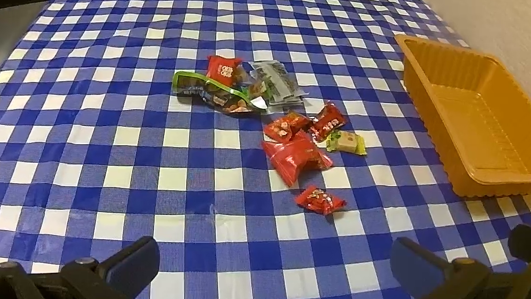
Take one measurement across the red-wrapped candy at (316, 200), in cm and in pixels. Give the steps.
Physical size ≈ 3.7 cm
Edge pixels: (302, 193), (336, 210)
Size in the image = √((336 - 302)² + (210 - 193)²) = 38 px
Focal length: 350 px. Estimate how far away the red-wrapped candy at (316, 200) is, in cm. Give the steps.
Distance from the camera = focal length × physical size / size in the image = 350 × 3.7 / 38 = 34.1 cm
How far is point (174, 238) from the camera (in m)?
0.296
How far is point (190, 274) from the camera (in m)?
0.276
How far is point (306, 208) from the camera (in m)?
0.335
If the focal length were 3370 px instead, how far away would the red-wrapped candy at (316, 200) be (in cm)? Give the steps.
Distance from the camera = focal length × physical size / size in the image = 3370 × 3.7 / 38 = 328.1 cm
